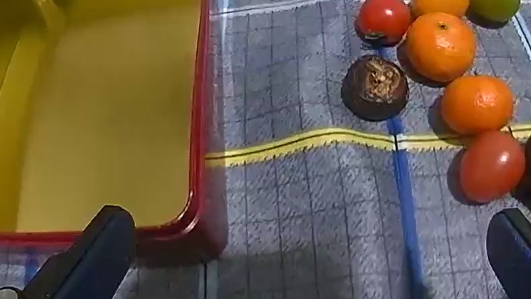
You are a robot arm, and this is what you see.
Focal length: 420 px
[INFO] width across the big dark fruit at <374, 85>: 1.4 in
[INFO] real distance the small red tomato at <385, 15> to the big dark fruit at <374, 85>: 1.9 in
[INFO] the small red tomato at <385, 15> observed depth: 9.2 in
